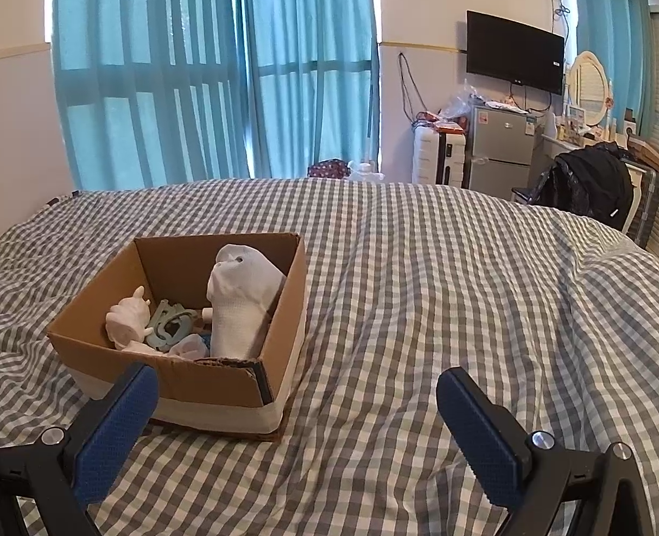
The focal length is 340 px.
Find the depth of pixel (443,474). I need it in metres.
Close to 0.215 metres.
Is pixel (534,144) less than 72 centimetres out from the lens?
no
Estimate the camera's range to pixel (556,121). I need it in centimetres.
163.1 centimetres or so.
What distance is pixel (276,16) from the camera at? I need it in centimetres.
The depth is 180.2 centimetres.
